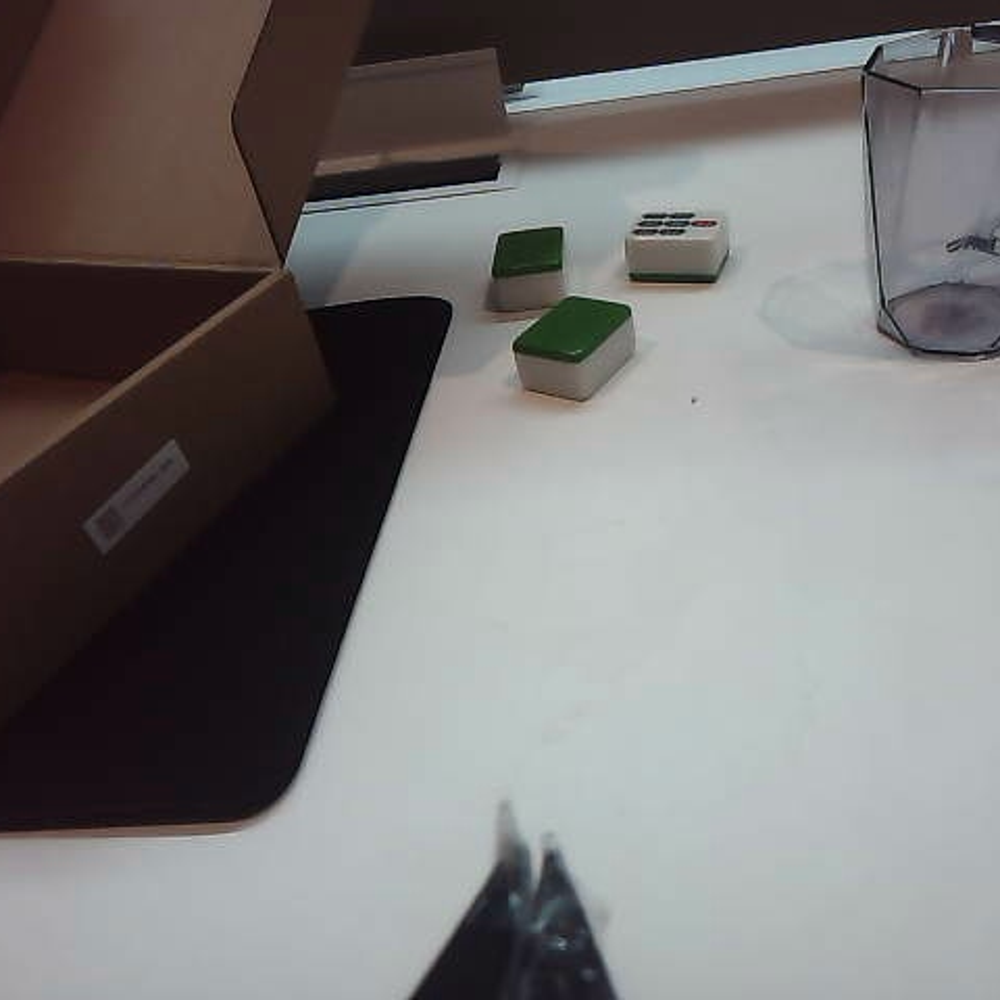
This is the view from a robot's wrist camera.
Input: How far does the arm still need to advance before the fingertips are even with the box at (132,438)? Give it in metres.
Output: 0.195 m
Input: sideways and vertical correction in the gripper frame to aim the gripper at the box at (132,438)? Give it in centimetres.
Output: 14.6 cm to the left, 5.6 cm down
